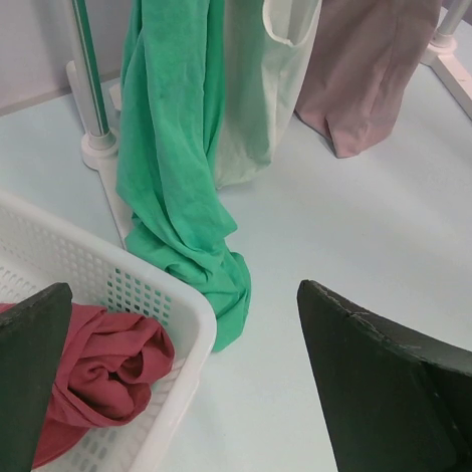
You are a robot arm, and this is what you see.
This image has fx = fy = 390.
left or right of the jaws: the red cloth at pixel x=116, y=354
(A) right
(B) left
B
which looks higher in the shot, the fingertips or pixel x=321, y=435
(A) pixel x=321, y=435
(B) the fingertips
B
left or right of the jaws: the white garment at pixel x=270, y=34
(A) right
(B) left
A
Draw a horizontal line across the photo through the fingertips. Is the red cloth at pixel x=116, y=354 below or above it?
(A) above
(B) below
B
